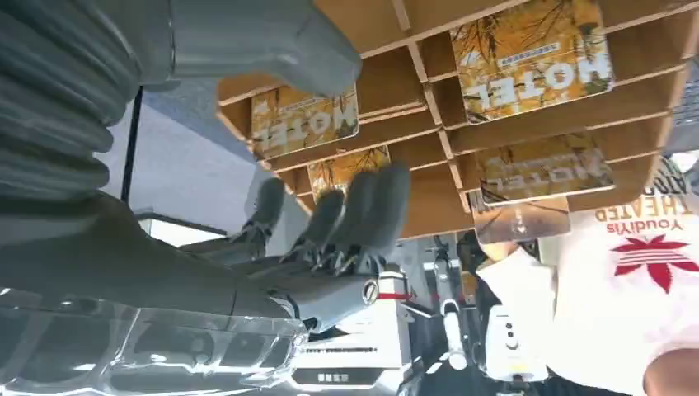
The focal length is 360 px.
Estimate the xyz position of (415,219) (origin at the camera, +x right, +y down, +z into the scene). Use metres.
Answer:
(0.046, 0.013, 0.256)

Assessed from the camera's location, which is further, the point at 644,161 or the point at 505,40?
the point at 644,161

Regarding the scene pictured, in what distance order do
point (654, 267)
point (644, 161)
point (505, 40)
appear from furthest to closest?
point (654, 267) → point (644, 161) → point (505, 40)

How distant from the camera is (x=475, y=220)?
0.766ft

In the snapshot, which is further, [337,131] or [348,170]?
[348,170]

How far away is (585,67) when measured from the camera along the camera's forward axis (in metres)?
0.138

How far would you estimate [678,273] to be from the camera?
72.1cm

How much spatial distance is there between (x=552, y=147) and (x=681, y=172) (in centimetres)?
85.6

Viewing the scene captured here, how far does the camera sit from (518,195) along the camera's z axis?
168mm

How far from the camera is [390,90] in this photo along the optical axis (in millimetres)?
183

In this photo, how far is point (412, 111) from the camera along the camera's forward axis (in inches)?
7.09

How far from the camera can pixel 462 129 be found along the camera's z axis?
19.7 cm

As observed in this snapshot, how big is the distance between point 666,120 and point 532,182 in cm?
7.7

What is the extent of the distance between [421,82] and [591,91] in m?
0.068

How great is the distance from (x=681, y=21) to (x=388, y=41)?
12.2 cm

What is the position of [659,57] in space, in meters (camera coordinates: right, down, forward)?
(0.132, -0.062, 0.151)

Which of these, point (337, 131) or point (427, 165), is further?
point (427, 165)

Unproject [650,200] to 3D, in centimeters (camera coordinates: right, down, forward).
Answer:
(64.8, 0.0, 76.2)

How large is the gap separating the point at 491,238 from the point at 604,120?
0.093 meters

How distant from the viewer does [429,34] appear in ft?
0.473

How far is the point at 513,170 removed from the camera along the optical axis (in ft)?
0.583

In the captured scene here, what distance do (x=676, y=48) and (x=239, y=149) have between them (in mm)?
2211

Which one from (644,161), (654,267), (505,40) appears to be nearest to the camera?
(505,40)
